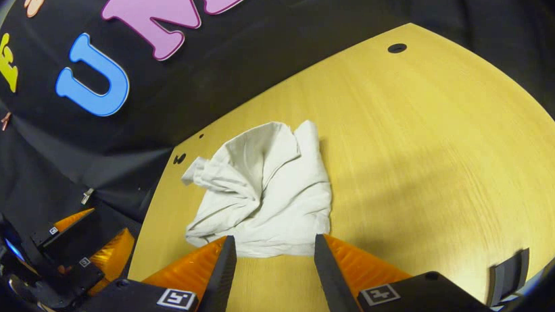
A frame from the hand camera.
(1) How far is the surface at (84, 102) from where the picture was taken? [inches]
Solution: Estimated at 21.8 in.
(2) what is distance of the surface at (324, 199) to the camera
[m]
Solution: Estimated at 0.309 m.
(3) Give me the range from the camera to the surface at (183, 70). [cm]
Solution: 58.3 cm, roughly.
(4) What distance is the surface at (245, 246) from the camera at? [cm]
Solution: 33.2 cm or so.
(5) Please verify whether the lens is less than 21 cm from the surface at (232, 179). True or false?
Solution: false
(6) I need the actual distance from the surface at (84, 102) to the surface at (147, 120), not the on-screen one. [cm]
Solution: They're about 28.8 cm apart.
